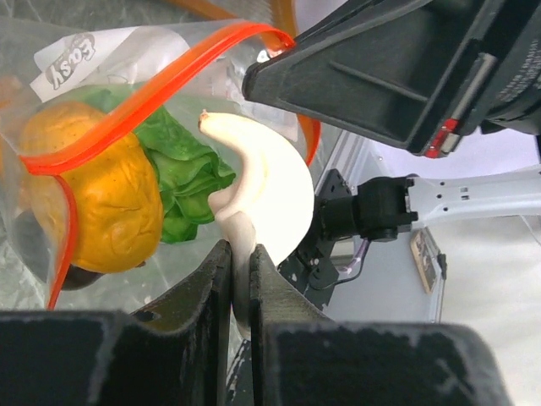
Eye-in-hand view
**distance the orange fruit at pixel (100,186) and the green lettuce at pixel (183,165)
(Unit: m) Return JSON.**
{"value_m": 0.060}

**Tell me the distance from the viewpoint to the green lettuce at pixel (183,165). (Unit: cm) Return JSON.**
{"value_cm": 21.2}

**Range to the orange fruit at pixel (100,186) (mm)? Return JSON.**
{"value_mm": 159}

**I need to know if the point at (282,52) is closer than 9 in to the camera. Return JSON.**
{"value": true}

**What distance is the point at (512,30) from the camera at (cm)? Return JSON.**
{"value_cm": 15.1}

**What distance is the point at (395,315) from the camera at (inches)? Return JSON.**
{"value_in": 29.5}

